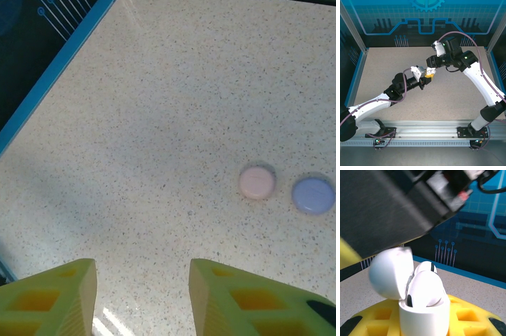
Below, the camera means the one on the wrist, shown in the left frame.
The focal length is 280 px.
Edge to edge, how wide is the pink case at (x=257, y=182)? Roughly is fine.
5cm.
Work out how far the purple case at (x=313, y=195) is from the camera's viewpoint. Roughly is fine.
36cm.
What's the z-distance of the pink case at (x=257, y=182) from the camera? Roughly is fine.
39cm.
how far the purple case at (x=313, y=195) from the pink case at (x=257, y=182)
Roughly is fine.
7cm.
